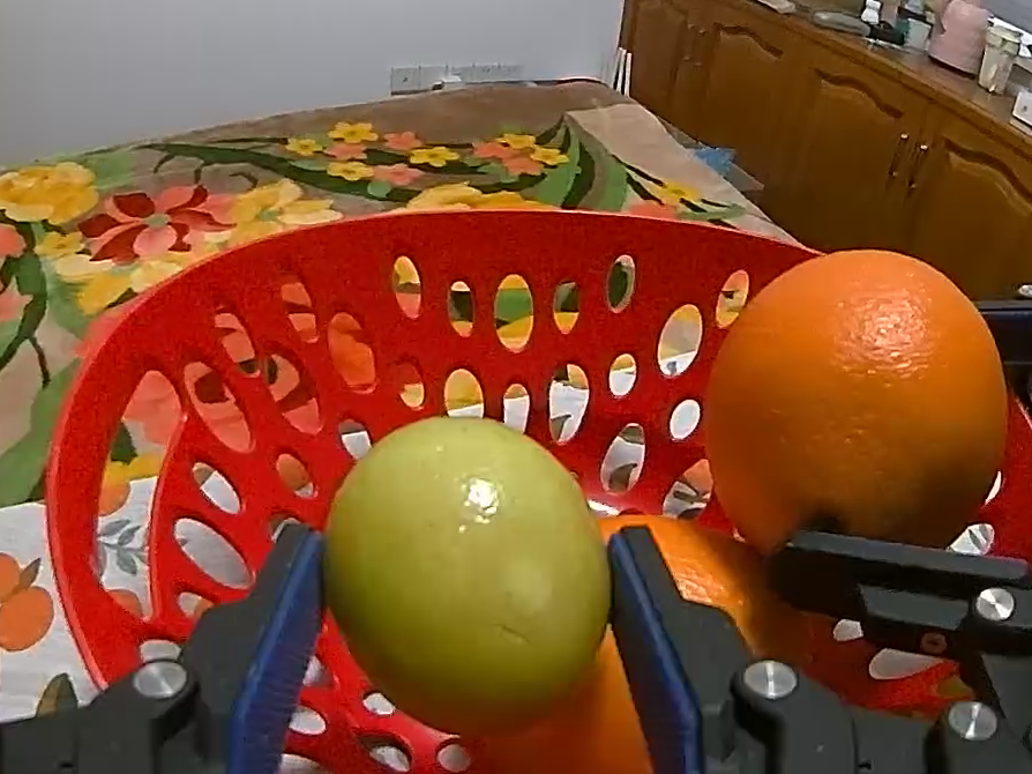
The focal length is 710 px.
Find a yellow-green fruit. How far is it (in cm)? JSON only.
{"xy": [468, 583], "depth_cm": 9.9}
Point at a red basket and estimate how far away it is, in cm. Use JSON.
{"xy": [301, 344], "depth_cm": 22.0}
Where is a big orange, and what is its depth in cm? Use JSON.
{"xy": [853, 401], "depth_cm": 12.9}
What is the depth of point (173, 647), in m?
0.132
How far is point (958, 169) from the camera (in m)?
1.157
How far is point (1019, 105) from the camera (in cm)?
105.3
